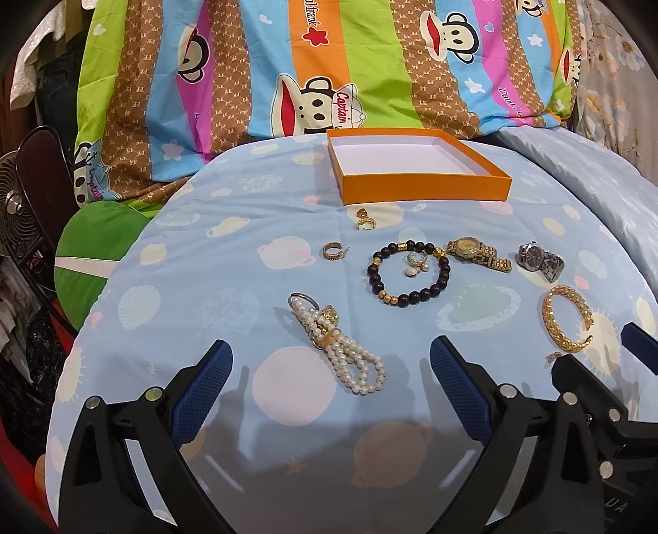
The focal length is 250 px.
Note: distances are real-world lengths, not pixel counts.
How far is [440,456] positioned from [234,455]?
105 millimetres

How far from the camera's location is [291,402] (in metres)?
0.120

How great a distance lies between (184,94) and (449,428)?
777 millimetres

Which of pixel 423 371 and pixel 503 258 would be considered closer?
pixel 423 371

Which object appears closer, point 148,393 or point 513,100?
point 148,393

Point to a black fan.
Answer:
[17,214]

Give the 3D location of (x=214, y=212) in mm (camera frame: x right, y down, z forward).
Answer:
(-130, -62, 264)

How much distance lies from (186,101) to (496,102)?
2.727ft

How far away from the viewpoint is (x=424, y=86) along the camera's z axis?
47.0cm

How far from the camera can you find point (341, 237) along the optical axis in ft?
0.707

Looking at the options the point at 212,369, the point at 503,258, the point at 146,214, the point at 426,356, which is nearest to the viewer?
the point at 212,369

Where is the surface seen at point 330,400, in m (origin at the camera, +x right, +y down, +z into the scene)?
(0.001, 0.070, 0.120)

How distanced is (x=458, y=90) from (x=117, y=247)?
0.861m

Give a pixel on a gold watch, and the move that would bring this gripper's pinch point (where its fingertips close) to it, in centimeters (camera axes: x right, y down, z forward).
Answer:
(477,253), offset (11.8, -4.5, 4.5)

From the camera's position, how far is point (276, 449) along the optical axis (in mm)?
101

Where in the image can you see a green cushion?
(95, 247)

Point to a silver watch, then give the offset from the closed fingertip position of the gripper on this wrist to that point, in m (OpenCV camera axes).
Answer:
(539, 261), offset (0.186, -0.039, 0.036)

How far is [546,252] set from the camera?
169mm

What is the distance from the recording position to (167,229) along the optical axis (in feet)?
0.822

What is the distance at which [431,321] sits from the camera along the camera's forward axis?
0.488 feet

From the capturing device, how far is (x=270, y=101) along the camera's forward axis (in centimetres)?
48.5

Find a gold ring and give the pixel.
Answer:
(364, 220)

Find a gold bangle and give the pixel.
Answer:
[568, 325]
